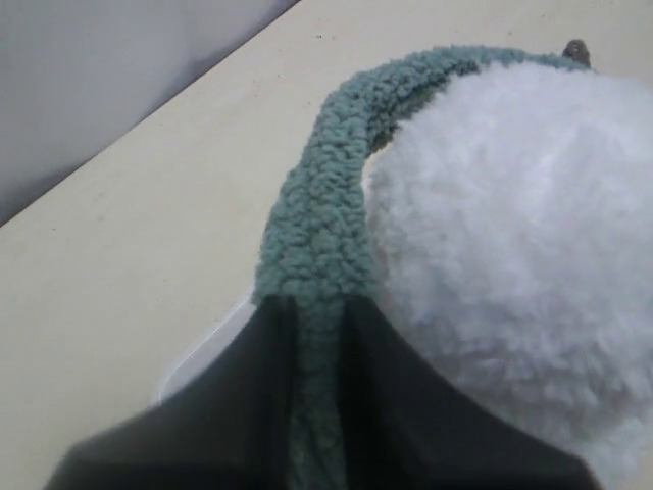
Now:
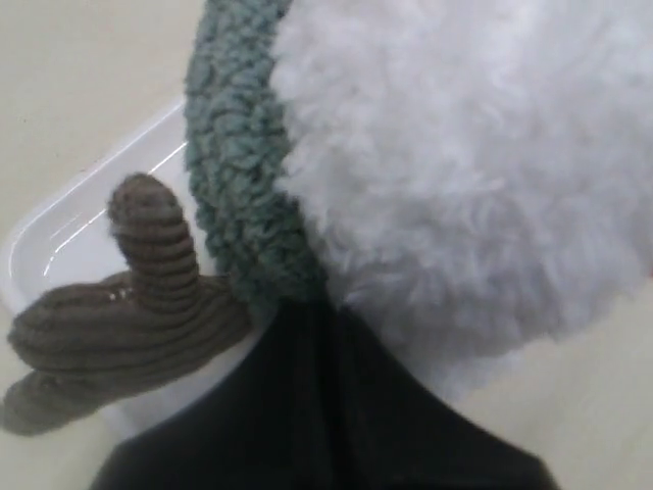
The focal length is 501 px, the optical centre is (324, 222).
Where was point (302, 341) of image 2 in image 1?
on the gripper
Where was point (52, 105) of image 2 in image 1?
[183, 264]
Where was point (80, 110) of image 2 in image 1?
[205, 267]
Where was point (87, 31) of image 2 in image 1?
[209, 202]
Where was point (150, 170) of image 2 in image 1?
hidden
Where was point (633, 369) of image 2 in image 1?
out of view
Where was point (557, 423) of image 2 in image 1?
out of view
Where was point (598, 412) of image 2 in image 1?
out of view
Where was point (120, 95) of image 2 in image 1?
[237, 252]
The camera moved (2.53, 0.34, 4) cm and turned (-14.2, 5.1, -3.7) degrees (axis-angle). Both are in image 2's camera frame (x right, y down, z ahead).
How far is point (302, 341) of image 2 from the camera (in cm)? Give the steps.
Same point in image 1: it moves with the camera, so can't triangulate
Depth: about 9.2 cm
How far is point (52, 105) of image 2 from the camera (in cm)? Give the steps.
Same point in image 1: (183, 264)
Lens distortion: small
With the camera's turn undone = (183, 264) rotated by (14.2, -5.1, 3.7) degrees = (133, 127)
Parallax in x = 133 - 52 = 81 px
Pixels from centre = 133 - 324 = -191 px
Depth = (focal length * move right - pixels from centre * move ahead) / parallax = (501 * 2.53 - (-191) * 4) / 81 = (1267.53 - (-764)) / 81 = 2031.53 / 81 = 25.1 cm
